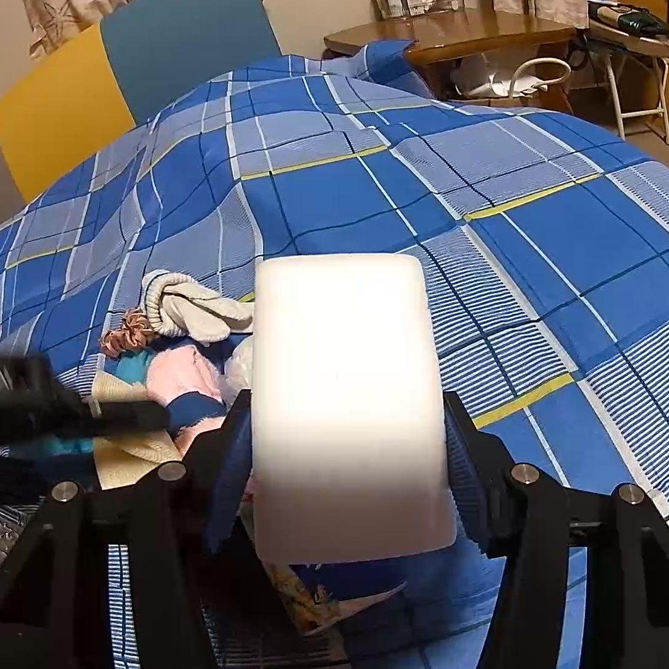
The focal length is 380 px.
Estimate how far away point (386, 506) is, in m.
0.09
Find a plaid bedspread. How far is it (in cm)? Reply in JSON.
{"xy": [615, 327], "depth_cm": 20.5}
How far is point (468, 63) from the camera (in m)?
0.76
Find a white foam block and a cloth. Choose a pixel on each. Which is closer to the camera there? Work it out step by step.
White foam block: pixel (351, 480), depth ≈ 9.4 cm
Cloth: pixel (180, 307), depth ≈ 26.3 cm
Compare the depths: 9.4 < 26.3
Answer: white foam block
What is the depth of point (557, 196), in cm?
29.8
